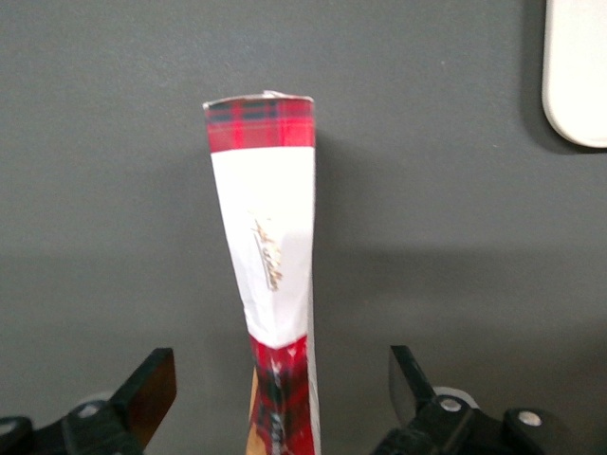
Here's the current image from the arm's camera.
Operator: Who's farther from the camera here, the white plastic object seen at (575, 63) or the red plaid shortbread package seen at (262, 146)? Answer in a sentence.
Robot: The white plastic object is the more distant one.
